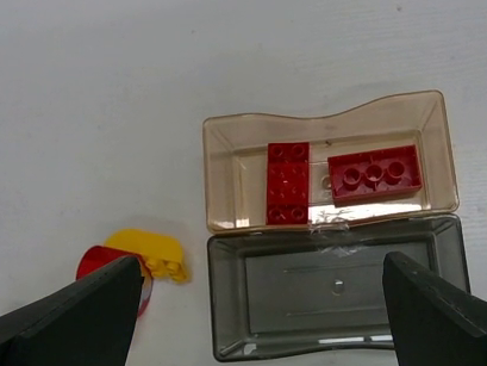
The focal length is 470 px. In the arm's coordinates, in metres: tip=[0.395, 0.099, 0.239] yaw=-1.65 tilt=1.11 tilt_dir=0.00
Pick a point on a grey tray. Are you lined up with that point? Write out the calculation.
Grey tray: at (292, 292)
Going straight down, the gripper lands at: (314, 294)
Gap right in the image ~ -0.017 m
Gap up in the image ~ 0.001 m
Image right, in the arm's axes = (cos(yaw), sin(yaw)) = (cos(-1.65), sin(-1.65)) = (-0.079, -0.997)
Image up, in the arm's axes = (-sin(yaw), cos(yaw)) = (0.997, -0.079)
Move = gap right * image right + gap up * image up = -0.017 * (-0.079, -0.997) + 0.001 * (0.997, -0.079) = (0.002, 0.017) m
New position = tip + move = (0.395, 0.099) + (0.002, 0.017) = (0.397, 0.116) m
Length of the move = sqrt(0.002**2 + 0.017**2) = 0.017 m
Lined up (within 0.02 m)? 0.017 < 0.02, so yes
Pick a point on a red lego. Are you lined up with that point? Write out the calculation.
Red lego: at (372, 175)
Going straight down, the gripper lands at: (314, 294)
Gap right in the image ~ 0.046 m
Gap up in the image ~ 0.082 m
Image right, in the arm's axes = (cos(yaw), sin(yaw)) = (cos(-1.65), sin(-1.65)) = (-0.079, -0.997)
Image up, in the arm's axes = (-sin(yaw), cos(yaw)) = (0.997, -0.079)
Move = gap right * image right + gap up * image up = 0.046 * (-0.079, -0.997) + 0.082 * (0.997, -0.079) = (0.078, -0.052) m
New position = tip + move = (0.395, 0.099) + (0.078, -0.052) = (0.473, 0.047) m
Length of the move = sqrt(0.078**2 + (-0.052)**2) = 0.094 m
Lined up (within 0.02 m)? 0.094 >= 0.02, so no
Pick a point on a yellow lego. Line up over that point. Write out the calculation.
Yellow lego: at (162, 254)
Going straight down, the gripper lands at: (314, 294)
Gap right in the image ~ -0.107 m
Gap up in the image ~ 0.028 m
Image right, in the arm's axes = (cos(yaw), sin(yaw)) = (cos(-1.65), sin(-1.65)) = (-0.079, -0.997)
Image up, in the arm's axes = (-sin(yaw), cos(yaw)) = (0.997, -0.079)
Move = gap right * image right + gap up * image up = -0.107 * (-0.079, -0.997) + 0.028 * (0.997, -0.079) = (0.036, 0.104) m
New position = tip + move = (0.395, 0.099) + (0.036, 0.104) = (0.431, 0.203) m
Length of the move = sqrt(0.036**2 + 0.104**2) = 0.110 m
Already lined up (within 0.02 m)? 0.110 >= 0.02, so no
